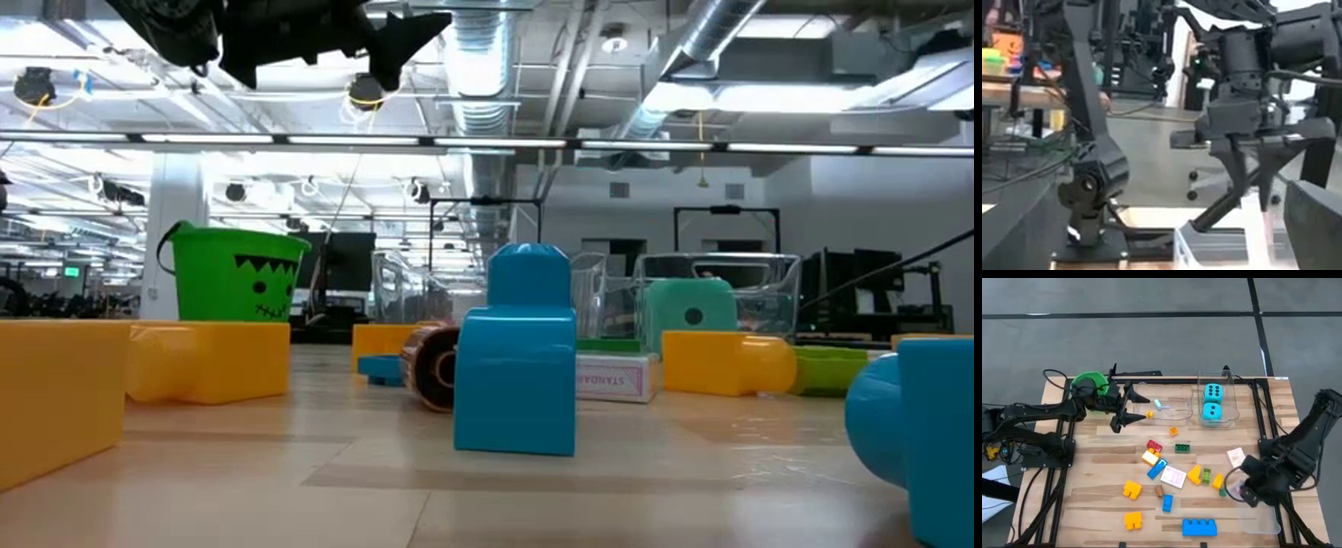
> The table near (989, 92) and pixel (1047, 206): which is further from the camera?
the table near (989, 92)
> Pixel (1206, 164) vs pixel (1106, 126): is the first one farther from the camera?
yes
> Let me check the distance from the table near (989, 92) to pixel (1047, 206). Report lengths in cm.
178.2 cm
> Where along the depth axis is pixel (994, 60), counting from the camera? Report lengths in cm.
203.4 cm
> Straight-line distance, pixel (994, 60) to pixel (1206, 164)? Report lengths in cm.
198.1 cm
> Which is at a greater distance from the camera, pixel (1086, 67) or pixel (1012, 66)?
pixel (1012, 66)
> Tell me the distance from the camera to pixel (1110, 191). Report lengths in cm.
63.2 cm
> Say how far pixel (1012, 66) is from pixel (1086, 67). Report lengths in cm.
157.4 cm
